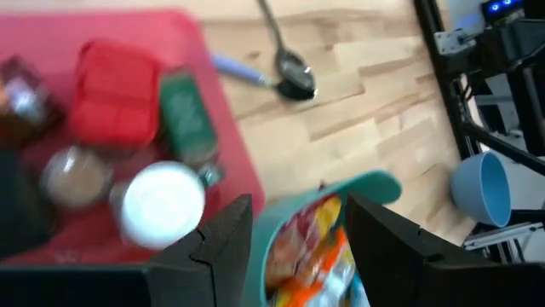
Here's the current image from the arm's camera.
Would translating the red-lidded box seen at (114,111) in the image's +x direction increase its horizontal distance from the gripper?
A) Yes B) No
B

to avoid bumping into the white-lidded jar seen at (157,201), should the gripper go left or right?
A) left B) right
B

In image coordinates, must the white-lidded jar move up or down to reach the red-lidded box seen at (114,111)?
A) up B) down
A

